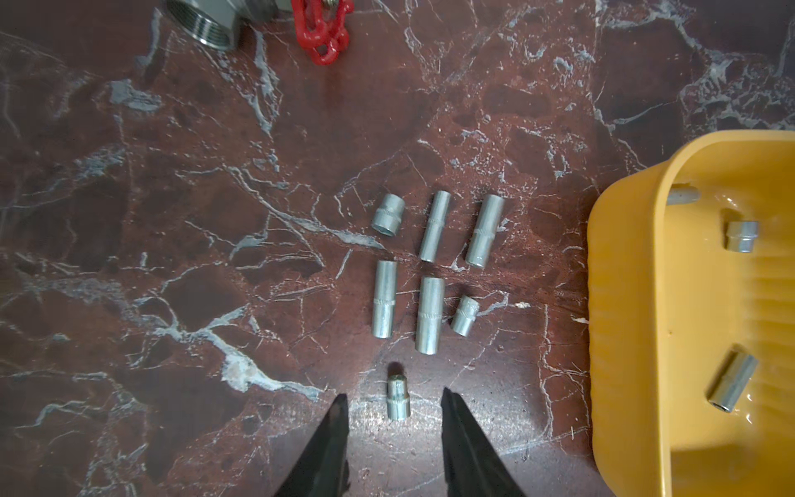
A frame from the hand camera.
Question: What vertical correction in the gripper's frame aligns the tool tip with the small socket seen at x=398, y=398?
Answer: 8.3 centimetres down

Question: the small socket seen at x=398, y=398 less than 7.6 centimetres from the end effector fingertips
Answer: no

